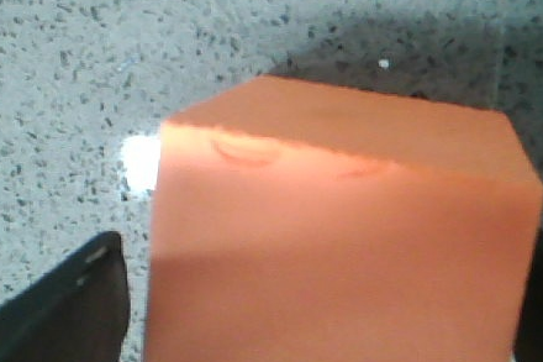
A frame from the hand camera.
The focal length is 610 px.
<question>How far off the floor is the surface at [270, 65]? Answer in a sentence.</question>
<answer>Measured up from the floor, the surface at [270, 65] is at 0.0 inches.</answer>
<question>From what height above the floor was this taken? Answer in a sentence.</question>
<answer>The camera is 5.9 inches above the floor.</answer>
